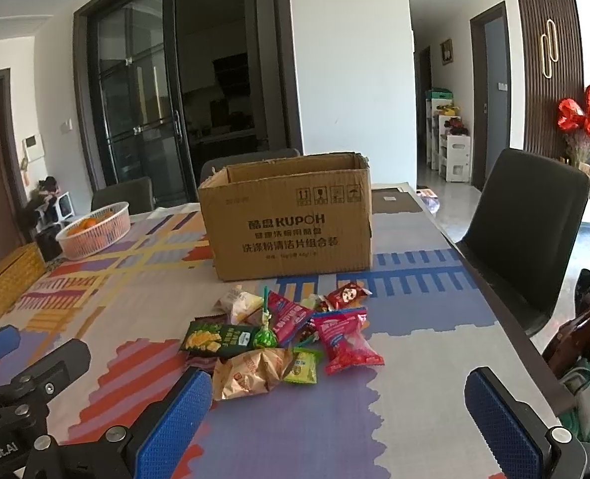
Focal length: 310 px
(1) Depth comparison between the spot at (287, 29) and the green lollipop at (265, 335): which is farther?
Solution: spot at (287, 29)
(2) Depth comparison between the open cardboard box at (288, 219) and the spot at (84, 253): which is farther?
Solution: spot at (84, 253)
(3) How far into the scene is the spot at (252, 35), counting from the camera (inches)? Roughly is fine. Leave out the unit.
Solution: 62
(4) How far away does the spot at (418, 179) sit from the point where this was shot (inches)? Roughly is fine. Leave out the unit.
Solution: 143
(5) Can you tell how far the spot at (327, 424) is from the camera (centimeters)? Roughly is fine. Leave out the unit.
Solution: 22
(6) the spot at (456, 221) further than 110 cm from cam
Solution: Yep.
